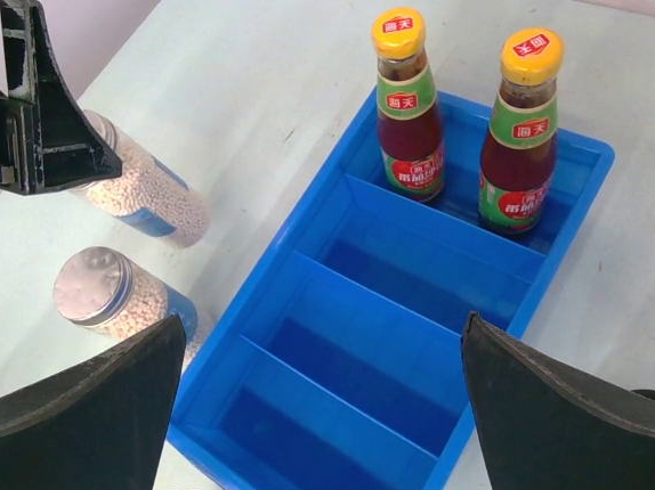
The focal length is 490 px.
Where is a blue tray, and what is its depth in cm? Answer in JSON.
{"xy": [323, 418], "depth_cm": 41.2}
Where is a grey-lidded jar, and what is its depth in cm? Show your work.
Position in the image: (148, 198)
Edge pixels: (110, 215), (155, 159)
Span in the image = sqrt((155 - 110)**2 + (215 - 159)**2) = 72 px
Physical span ~ 5.6 cm
Depth = focal length * physical span / span in the image = 490 * 5.6 / 72 = 38.1 cm
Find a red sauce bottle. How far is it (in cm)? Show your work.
Position in the image: (411, 119)
Edge pixels: (377, 107), (438, 102)
Span in the image = sqrt((438 - 377)**2 + (107 - 102)**2) = 61 px
Physical span ~ 4.3 cm
Depth = focal length * physical span / span in the image = 490 * 4.3 / 61 = 34.5 cm
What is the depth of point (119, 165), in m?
0.342
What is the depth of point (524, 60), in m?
0.268
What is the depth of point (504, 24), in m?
0.524
